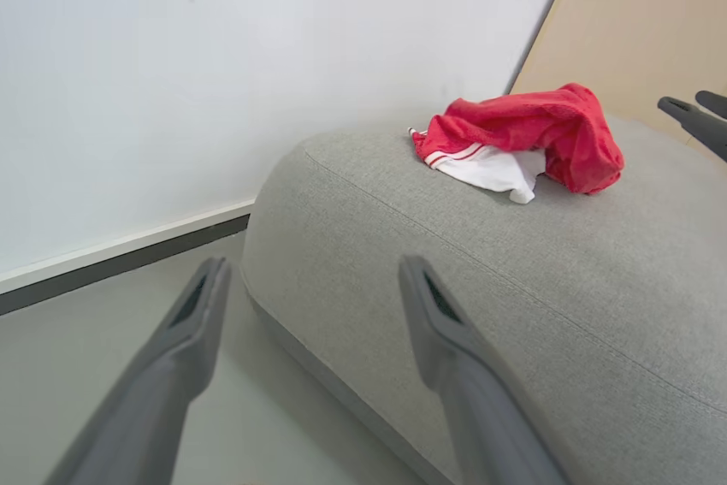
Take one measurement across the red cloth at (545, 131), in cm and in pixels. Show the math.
Physical size ≈ 19.5 cm
Endpoints: (446, 112), (617, 146)
Size in the image = √((617 - 446)² + (146 - 112)²) = 174 px
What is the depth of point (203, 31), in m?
0.590
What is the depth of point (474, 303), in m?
0.384
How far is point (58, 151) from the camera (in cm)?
53.7
